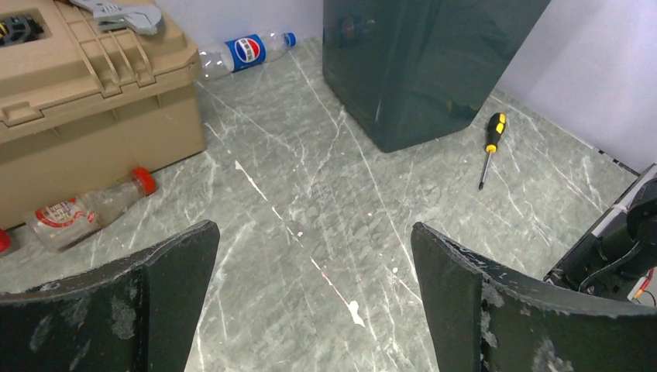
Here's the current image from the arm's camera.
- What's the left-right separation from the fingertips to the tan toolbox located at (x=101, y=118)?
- Seen from the wrist camera, the tan toolbox located at (x=101, y=118) is offset from the fingertips by 10.6 inches to the left.
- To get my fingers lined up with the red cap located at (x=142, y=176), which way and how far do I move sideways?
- The lateral offset of the red cap located at (x=142, y=176) from the gripper fingertips is 10.3 inches to the left.
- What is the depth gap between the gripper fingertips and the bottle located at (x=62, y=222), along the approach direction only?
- Only counting the approach direction, the bottle located at (x=62, y=222) is forward of the fingertip plane by 5.4 inches.
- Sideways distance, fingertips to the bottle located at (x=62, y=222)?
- Taken left-right from the claw, the bottle located at (x=62, y=222) is located 12.5 inches to the left.
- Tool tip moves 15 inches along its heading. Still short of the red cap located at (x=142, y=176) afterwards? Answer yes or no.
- no
